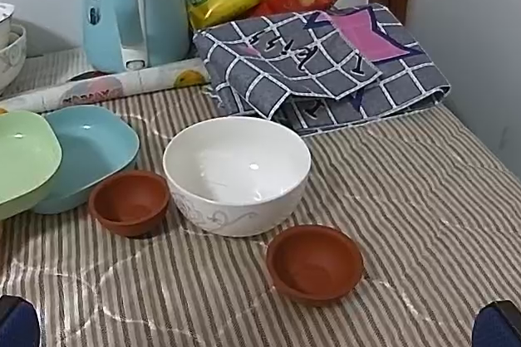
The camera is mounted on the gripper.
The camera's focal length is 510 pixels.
which nearer the electric kettle near column 137, row 26 or the white bowl near column 238, row 172	the white bowl
the white bowl near column 238, row 172 breadth	11.8 cm
